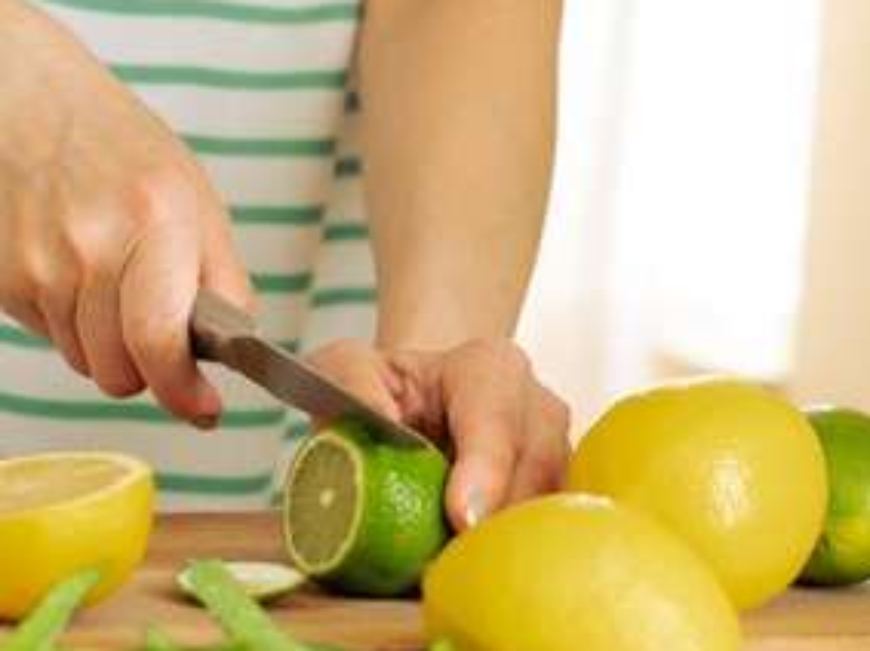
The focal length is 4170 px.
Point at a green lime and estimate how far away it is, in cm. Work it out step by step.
Location: (364, 511)
Edges: (302, 446), (419, 584)
Size in the image = √((419 − 302)² + (584 − 446)²) = 181 px
Real size ≈ 5.2 cm
Distance from the camera = focal length × real size / size in the image = 4170 × 5.2 / 181 = 119.8 cm
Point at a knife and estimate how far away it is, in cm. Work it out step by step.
Location: (284, 370)
Edges: (189, 314), (419, 449)
Size in the image = √((419 − 189)² + (449 − 314)²) = 267 px
Real size ≈ 7.7 cm
Distance from the camera = focal length × real size / size in the image = 4170 × 7.7 / 267 = 120.3 cm
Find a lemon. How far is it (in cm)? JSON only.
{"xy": [594, 618], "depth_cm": 102.2}
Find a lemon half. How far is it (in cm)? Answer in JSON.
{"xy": [32, 526], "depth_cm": 111.2}
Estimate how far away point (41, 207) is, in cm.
128.0
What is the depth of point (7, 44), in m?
1.311
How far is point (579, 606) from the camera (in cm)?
102.4
